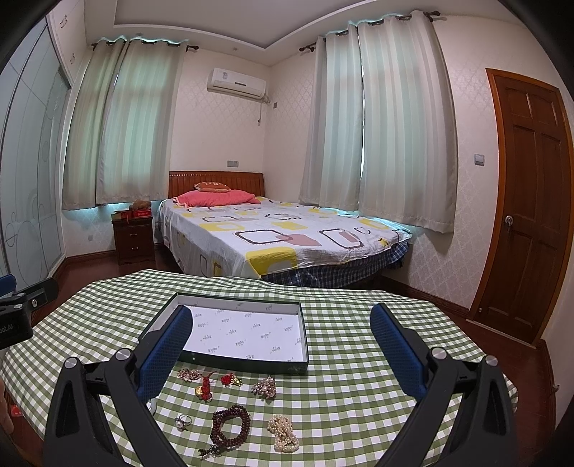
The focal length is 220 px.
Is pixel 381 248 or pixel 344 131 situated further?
pixel 344 131

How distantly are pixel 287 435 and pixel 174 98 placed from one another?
287.9 cm

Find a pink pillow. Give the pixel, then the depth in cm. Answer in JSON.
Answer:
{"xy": [215, 197], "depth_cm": 222.4}

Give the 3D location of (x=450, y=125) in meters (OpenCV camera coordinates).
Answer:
(1.253, -0.889, 1.055)

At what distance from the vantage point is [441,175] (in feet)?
3.915

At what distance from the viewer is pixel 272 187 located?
296.2 cm

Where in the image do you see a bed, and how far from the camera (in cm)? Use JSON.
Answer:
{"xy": [287, 237], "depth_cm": 101.7}

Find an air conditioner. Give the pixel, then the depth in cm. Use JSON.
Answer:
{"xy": [236, 84], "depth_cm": 232.4}

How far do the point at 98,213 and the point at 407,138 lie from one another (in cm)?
310.8

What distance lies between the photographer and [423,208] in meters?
1.395

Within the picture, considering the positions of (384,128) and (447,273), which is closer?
(447,273)

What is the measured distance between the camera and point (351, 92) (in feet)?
5.394

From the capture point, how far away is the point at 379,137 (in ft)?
5.102

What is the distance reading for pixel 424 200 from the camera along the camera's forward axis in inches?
53.89

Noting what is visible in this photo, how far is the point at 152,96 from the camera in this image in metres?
1.771

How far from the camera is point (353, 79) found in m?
1.580

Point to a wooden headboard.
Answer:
[215, 179]

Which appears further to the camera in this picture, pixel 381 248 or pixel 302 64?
pixel 302 64

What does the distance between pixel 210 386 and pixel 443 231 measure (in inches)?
65.04

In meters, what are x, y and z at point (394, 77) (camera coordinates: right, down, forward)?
(0.986, -1.443, 1.257)

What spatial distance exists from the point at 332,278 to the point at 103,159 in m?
2.457

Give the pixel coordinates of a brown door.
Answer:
(530, 201)
